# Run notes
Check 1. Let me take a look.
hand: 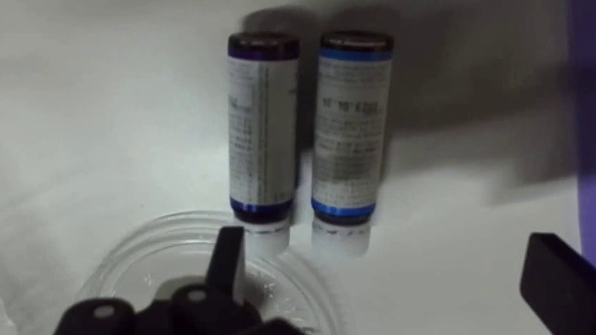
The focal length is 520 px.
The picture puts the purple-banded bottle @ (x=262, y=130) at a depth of 174 millimeters.
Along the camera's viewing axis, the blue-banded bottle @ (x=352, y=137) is 174 millimeters out.
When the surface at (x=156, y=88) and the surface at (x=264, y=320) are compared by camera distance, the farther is the surface at (x=264, y=320).
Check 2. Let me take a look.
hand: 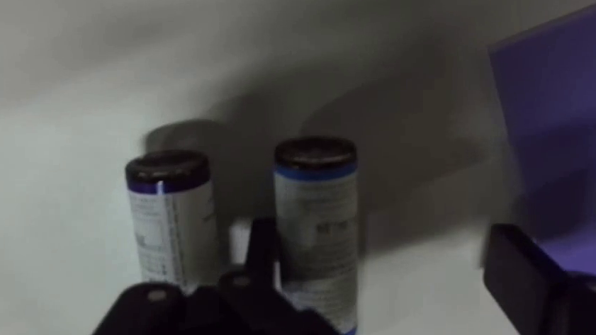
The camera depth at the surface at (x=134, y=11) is 149 millimeters.
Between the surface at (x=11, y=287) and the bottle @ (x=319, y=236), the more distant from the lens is the surface at (x=11, y=287).
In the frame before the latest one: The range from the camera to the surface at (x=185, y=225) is 216 millimeters.
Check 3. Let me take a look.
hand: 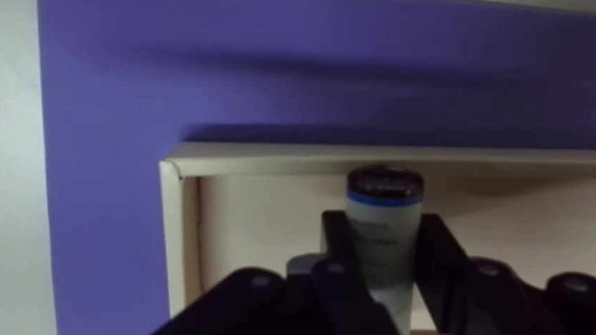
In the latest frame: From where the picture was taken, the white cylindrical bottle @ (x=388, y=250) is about 155 millimeters away.
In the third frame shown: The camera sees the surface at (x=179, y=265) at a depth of 183 millimeters.
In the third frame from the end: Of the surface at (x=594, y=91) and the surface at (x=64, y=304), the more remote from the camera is the surface at (x=64, y=304).
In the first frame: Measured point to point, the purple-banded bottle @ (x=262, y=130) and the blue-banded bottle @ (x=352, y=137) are 30 millimeters apart.
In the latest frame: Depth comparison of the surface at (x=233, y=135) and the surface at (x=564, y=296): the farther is the surface at (x=233, y=135).
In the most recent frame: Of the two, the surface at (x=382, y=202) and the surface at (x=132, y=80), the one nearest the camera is the surface at (x=382, y=202).
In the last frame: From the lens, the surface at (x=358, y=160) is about 184 millimeters away.
